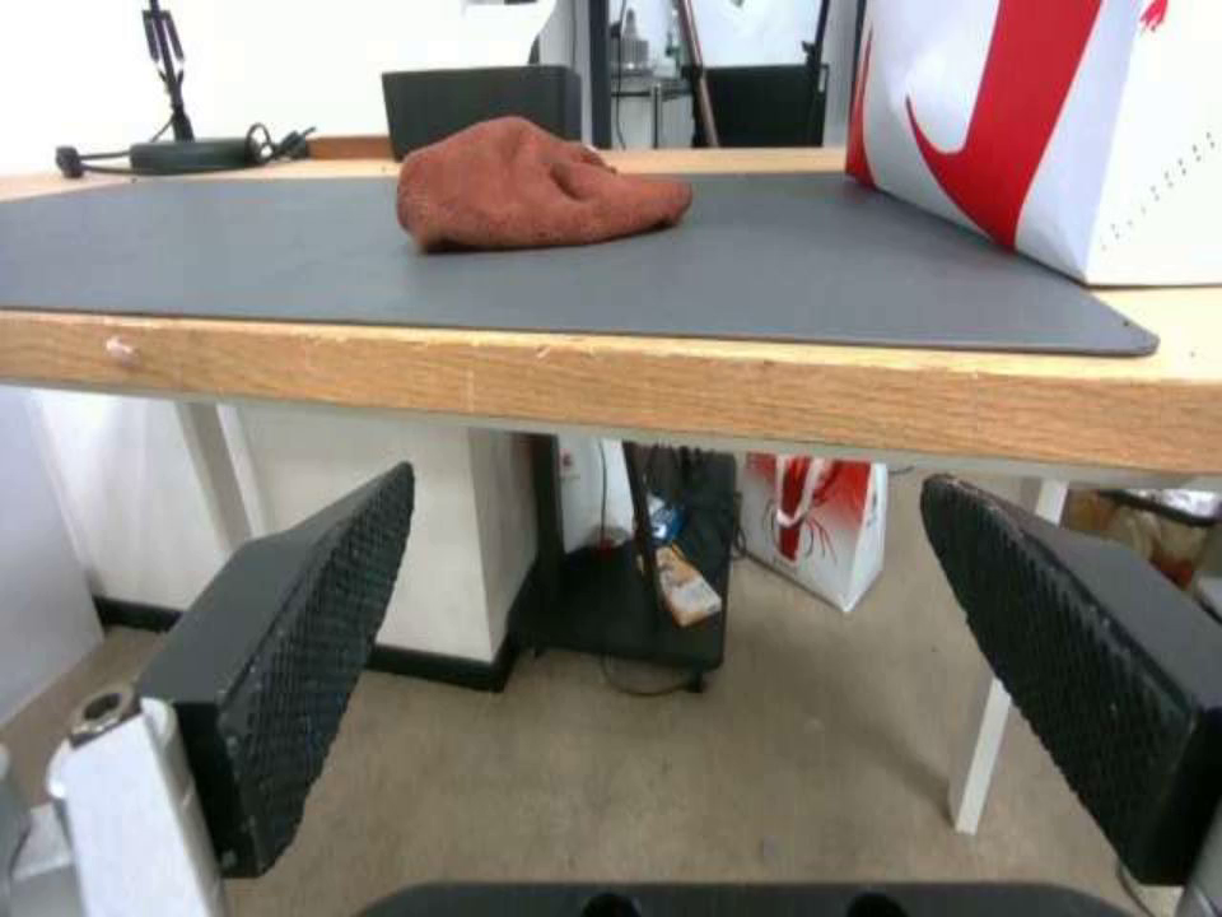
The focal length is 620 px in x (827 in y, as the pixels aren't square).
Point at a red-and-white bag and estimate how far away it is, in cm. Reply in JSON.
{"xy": [815, 521], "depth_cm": 130.1}
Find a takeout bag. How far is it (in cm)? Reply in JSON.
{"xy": [1057, 129], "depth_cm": 24.1}
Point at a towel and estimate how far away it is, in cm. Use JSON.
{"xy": [530, 190], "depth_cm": 32.9}
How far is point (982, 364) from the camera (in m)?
0.19
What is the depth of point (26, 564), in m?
1.16
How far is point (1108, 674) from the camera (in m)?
0.08
